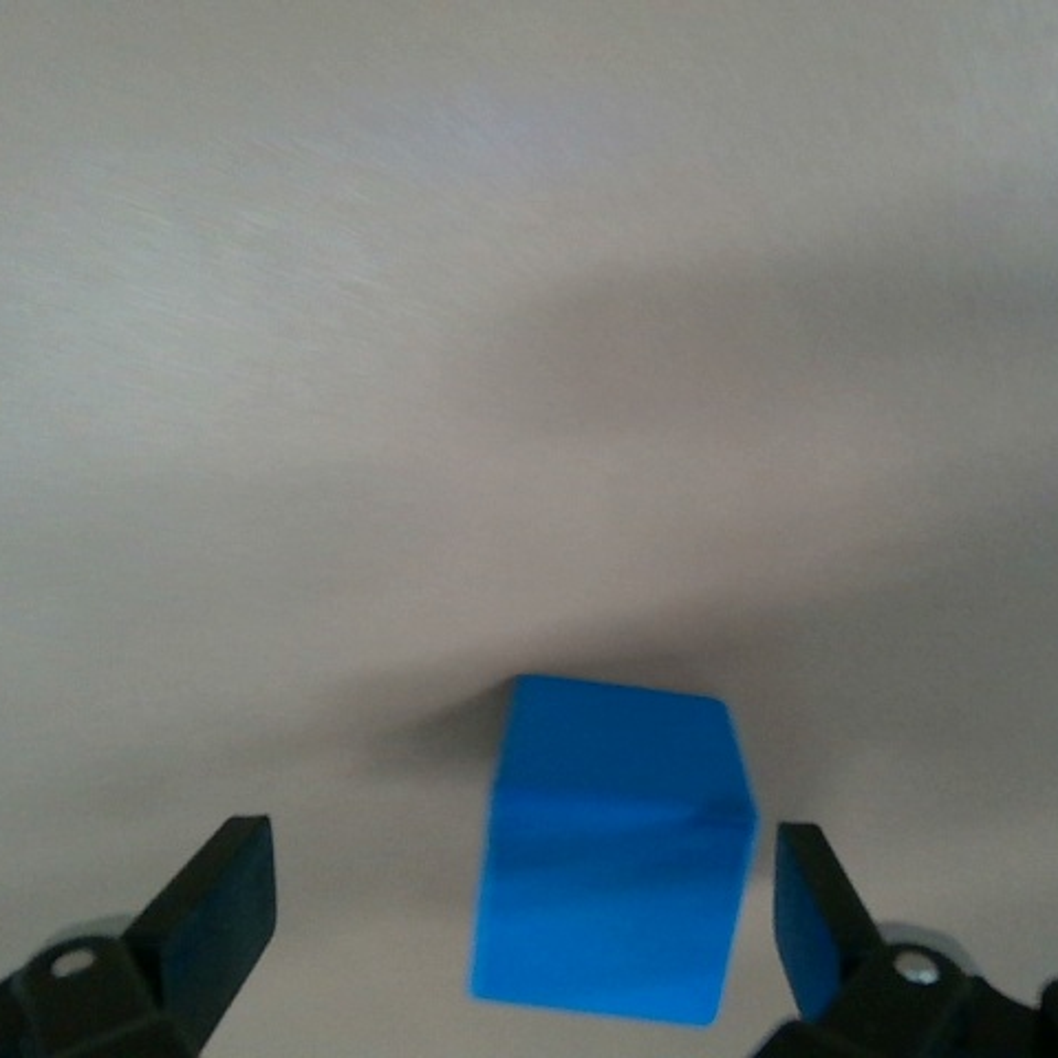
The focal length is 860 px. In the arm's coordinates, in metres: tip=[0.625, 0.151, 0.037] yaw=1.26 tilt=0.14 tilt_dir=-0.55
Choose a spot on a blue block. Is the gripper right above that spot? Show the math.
Blue block: pixel (613, 851)
Going straight down, the gripper lands at: (533, 842)
Gap right in the picture: about 0.016 m
Gap up in the picture: about 0.002 m
Picture right, in the arm's axes = (cos(yaw), sin(yaw)) = (cos(1.26), sin(1.26)) = (0.306, 0.952)
Picture up, in the arm's axes = (-sin(yaw), cos(yaw)) = (-0.952, 0.306)
Move = gap right * picture right + gap up * picture up = 0.016 * (0.306, 0.952) + 0.002 * (-0.952, 0.306) = (0.003, 0.016) m
Target = tip + move = (0.625, 0.151) + (0.003, 0.016) = (0.628, 0.167) m
Distance to move = sqrt(0.003^2 + 0.016^2) = 0.016 m
Lined up (within 0.02 m)? 0.016 < 0.02, so yes
